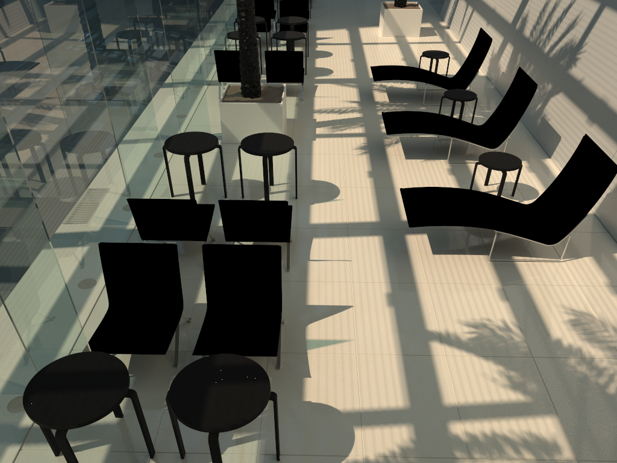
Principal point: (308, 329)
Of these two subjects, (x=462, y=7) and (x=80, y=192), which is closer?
(x=80, y=192)

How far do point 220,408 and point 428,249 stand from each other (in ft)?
12.4

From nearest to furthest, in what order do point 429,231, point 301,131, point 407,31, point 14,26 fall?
1. point 14,26
2. point 429,231
3. point 301,131
4. point 407,31

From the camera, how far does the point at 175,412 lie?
3385 millimetres

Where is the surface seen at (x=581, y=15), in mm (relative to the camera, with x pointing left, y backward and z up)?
(-4215, -8121, 4842)

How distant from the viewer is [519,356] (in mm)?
4896

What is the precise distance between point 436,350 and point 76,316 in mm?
3126

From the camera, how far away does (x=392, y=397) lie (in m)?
4.51

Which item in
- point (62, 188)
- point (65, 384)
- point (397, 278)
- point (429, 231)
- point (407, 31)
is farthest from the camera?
point (407, 31)

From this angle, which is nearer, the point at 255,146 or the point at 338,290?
the point at 338,290

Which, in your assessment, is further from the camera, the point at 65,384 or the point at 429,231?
the point at 429,231

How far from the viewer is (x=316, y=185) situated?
7484 mm

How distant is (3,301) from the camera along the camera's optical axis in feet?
12.6

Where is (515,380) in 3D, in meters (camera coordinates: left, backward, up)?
(-1.84, -4.67, -0.46)

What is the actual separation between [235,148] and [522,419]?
625 centimetres

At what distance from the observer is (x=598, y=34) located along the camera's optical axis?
7582mm

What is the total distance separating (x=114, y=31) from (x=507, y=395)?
5.10 meters

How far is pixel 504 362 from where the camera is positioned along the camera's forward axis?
190 inches

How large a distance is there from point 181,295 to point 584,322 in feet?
13.1

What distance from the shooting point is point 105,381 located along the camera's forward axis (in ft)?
11.8

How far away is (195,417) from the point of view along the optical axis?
336 cm

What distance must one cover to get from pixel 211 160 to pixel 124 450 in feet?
17.7

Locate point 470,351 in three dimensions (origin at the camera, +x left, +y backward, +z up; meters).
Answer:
(-1.53, -4.94, -0.21)
